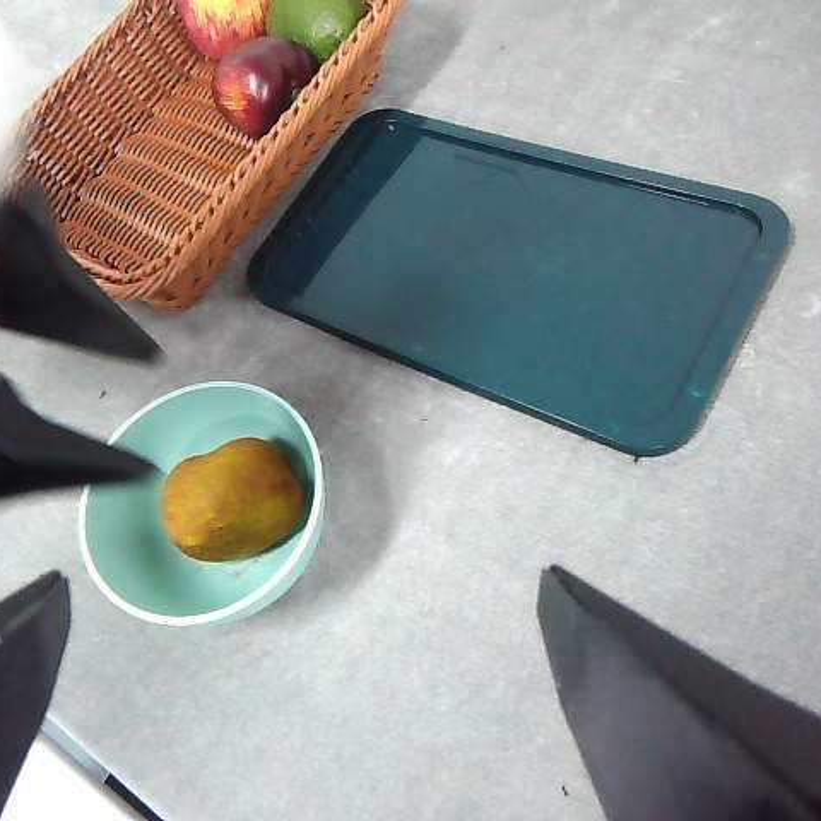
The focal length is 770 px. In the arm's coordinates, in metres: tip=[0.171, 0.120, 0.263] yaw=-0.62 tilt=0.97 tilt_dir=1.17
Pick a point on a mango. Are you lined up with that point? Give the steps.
Mango: at (235, 498)
Going straight down, the gripper lands at: (479, 786)
Gap right in the picture ≈ -0.093 m
Gap up in the picture ≈ 0.117 m
Picture right, in the arm's axes = (cos(yaw), sin(yaw)) = (cos(-0.62), sin(-0.62)) = (0.814, -0.581)
Picture up, in the arm's axes = (-sin(yaw), cos(yaw)) = (0.581, 0.814)
Move = gap right × picture right + gap up × picture up = -0.093 × (0.814, -0.581) + 0.117 × (0.581, 0.814) = (-0.008, 0.149) m
Target = tip + move = (0.171, 0.120) + (-0.008, 0.149) = (0.163, 0.269) m
Distance to move = √((-0.008)² + 0.149²) = 0.149 m
Lined up (within 0.02 m)? 0.149 ≥ 0.02, so no
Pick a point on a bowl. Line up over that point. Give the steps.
Bowl: at (129, 548)
Going straight down, the gripper lands at: (479, 786)
Gap right in the picture ≈ -0.148 m
Gap up in the picture ≈ 0.101 m
Picture right, in the arm's axes = (cos(yaw), sin(yaw)) = (cos(-0.62), sin(-0.62)) = (0.814, -0.581)
Picture up, in the arm's axes = (-sin(yaw), cos(yaw)) = (0.581, 0.814)
Move = gap right × picture right + gap up × picture up = -0.148 × (0.814, -0.581) + 0.101 × (0.581, 0.814) = (-0.062, 0.168) m
Target = tip + move = (0.171, 0.120) + (-0.062, 0.168) = (0.109, 0.288) m
Distance to move = √((-0.062)² + 0.168²) = 0.179 m
Lined up before moving (within 0.02 m)? 0.179 ≥ 0.02, so no
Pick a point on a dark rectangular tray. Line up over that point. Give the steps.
Dark rectangular tray: at (531, 272)
Going straight down, the gripper lands at: (479, 786)
Gap right in the picture ≈ 0.059 m
Gap up in the picture ≈ 0.252 m
Picture right, in the arm's axes = (cos(yaw), sin(yaw)) = (cos(-0.62), sin(-0.62)) = (0.814, -0.581)
Picture up, in the arm's axes = (-sin(yaw), cos(yaw)) = (0.581, 0.814)
Move = gap right × picture right + gap up × picture up = 0.059 × (0.814, -0.581) + 0.252 × (0.581, 0.814) = (0.194, 0.171) m
Target = tip + move = (0.171, 0.120) + (0.194, 0.171) = (0.365, 0.291) m
Distance to move = √(0.194² + 0.171²) = 0.259 m
Lined up before moving (within 0.02 m)? 0.259 ≥ 0.02, so no
